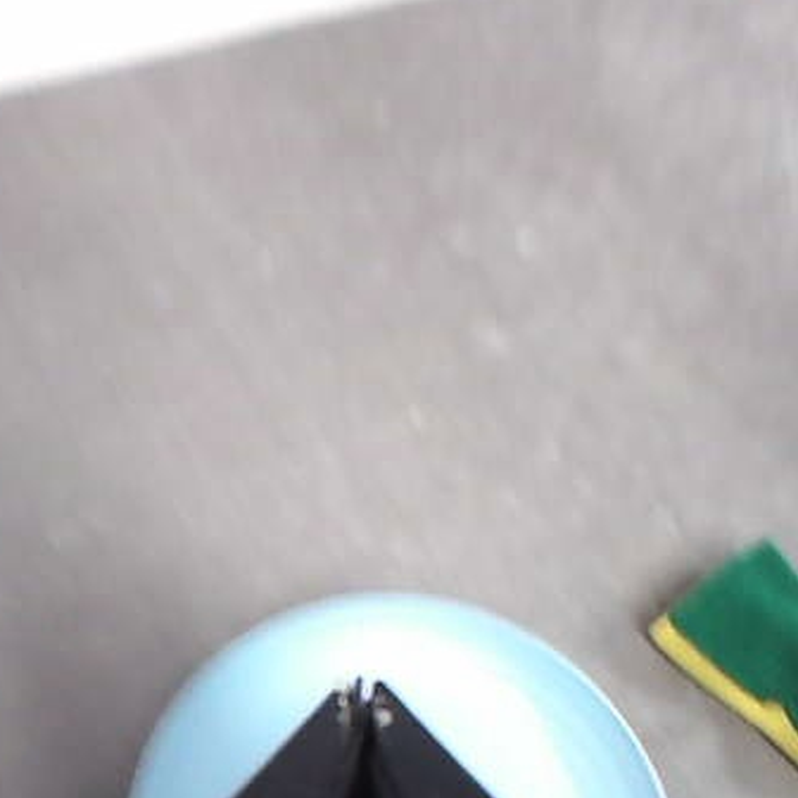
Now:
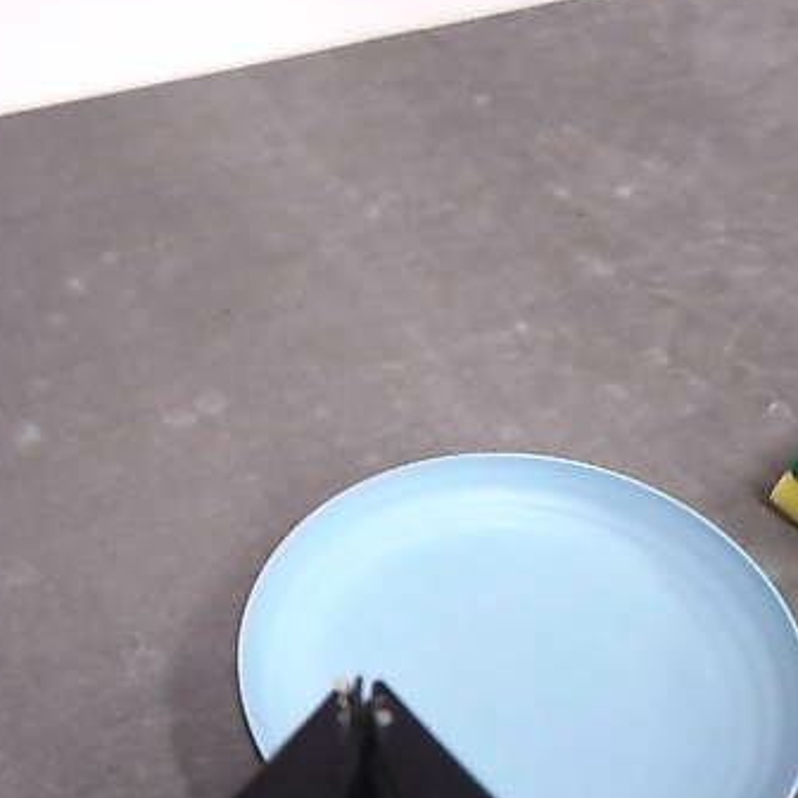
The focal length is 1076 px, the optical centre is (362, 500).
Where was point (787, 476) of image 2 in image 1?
[666, 616]
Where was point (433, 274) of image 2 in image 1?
[328, 347]
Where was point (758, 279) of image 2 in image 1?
[651, 356]
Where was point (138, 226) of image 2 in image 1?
[16, 280]
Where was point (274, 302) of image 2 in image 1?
[163, 383]
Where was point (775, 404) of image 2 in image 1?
[659, 514]
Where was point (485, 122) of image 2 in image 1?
[385, 146]
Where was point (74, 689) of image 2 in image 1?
out of view
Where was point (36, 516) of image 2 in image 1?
out of view
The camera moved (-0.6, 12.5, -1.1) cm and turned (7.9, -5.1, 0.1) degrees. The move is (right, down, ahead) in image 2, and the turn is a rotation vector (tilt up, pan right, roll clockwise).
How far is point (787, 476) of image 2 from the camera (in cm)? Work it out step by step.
Match in image 1: (666, 616)
Lens distortion: small
Corrected for the turn = (666, 616) rotated by (-7.9, 5.1, -0.1) degrees = (782, 775)
Shift in y = 775 - 476 = 299 px
Pixels from centre = 775 - 500 = 275 px
Depth = (focal length · move down - pixels from centre · move ahead) / shift = (1076 · 12.5 - 275 · (-1.1)) / 299 = (13450 - (-302.5)) / 299 = 13752.5 / 299 = 46.0 cm
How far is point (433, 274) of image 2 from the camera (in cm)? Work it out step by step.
Match in image 1: (328, 347)
Lens distortion: small
Corrected for the turn = (328, 347) rotated by (-7.9, 5.1, -0.1) degrees = (424, 496)
Shift in y = 496 - 274 = 222 px
Pixels from centre = 496 - 500 = -4 px
Depth = (focal length · move down - pixels from centre · move ahead) / shift = (1076 · 12.5 - (-4) · (-1.1)) / 222 = (13450 - 4.4) / 222 = 13445.6 / 222 = 60.6 cm
